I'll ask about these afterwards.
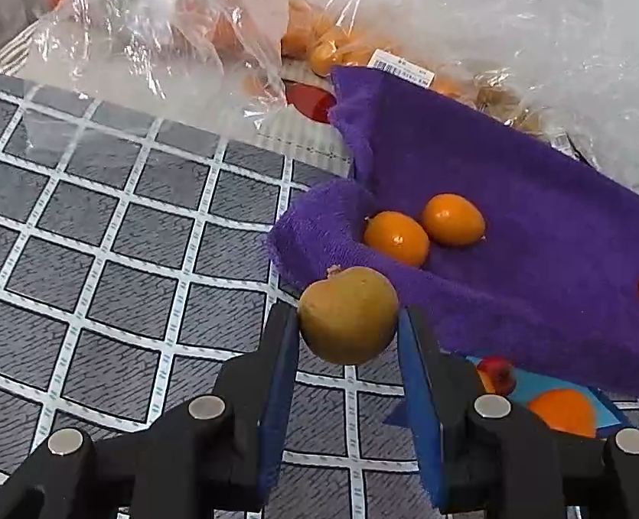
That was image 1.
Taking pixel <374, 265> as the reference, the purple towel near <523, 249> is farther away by 95 millimeters.
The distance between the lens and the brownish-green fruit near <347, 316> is 127 millimeters.
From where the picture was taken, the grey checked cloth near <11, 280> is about 181 millimeters away.
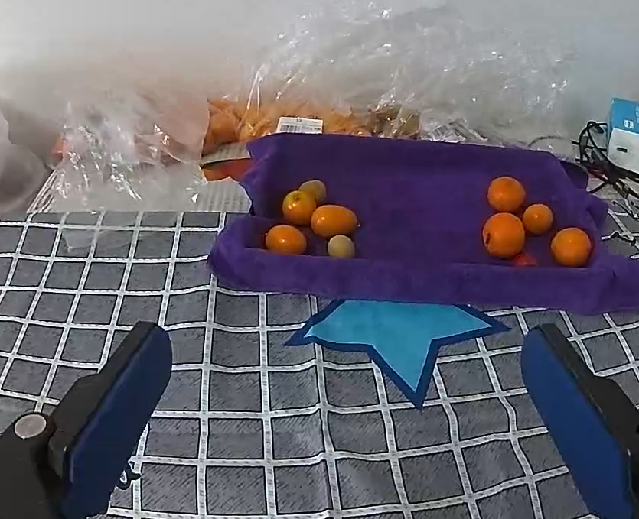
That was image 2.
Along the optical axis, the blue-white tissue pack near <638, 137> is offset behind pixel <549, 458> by 236 millimeters.
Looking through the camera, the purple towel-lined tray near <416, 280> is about 369 millimeters away.
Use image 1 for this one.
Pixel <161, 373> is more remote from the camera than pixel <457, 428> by 111 millimeters.
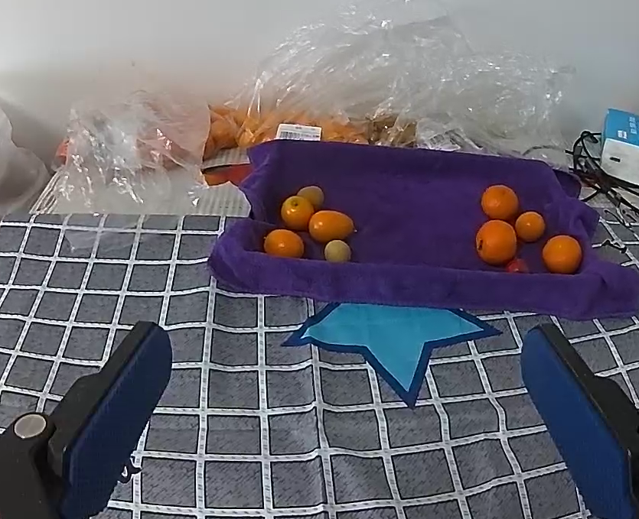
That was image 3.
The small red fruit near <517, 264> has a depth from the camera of 401 millimeters.
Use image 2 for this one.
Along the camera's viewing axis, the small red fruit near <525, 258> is 391 millimeters out.
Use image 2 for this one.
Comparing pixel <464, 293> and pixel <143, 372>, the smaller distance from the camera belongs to pixel <143, 372>.
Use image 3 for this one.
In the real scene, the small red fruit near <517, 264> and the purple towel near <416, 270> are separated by 103 millimeters, point to point.
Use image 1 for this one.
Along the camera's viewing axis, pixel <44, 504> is 55 millimeters out.
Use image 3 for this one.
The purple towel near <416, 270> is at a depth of 377 millimeters.
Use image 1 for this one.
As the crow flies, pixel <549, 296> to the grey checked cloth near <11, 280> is 311 millimeters.
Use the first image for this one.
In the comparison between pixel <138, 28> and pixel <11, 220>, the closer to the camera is pixel <11, 220>.
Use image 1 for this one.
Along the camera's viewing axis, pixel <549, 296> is 287 millimeters out.
